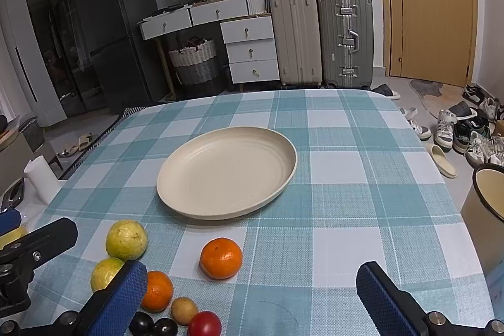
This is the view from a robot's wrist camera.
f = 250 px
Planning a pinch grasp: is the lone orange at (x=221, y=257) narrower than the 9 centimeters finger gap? Yes.
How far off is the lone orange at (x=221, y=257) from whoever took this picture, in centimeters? Approx. 22.8 centimeters.
